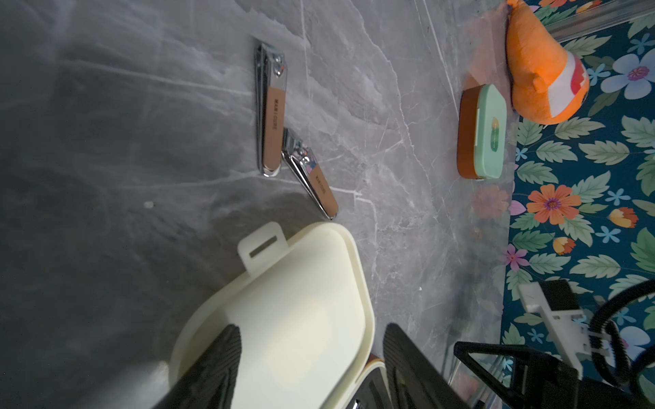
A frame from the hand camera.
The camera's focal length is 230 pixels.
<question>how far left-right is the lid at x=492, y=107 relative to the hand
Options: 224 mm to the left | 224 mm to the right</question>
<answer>224 mm to the right</answer>
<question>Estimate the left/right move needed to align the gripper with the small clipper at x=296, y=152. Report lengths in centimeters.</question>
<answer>1.1 cm to the left</answer>
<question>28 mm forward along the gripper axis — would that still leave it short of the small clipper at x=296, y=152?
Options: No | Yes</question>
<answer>Yes</answer>
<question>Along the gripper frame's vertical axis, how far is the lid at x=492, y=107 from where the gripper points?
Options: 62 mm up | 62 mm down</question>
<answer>62 mm up</answer>
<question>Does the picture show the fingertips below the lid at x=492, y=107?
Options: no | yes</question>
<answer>yes</answer>
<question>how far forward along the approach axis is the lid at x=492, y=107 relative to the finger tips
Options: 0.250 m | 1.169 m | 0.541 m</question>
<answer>0.250 m</answer>
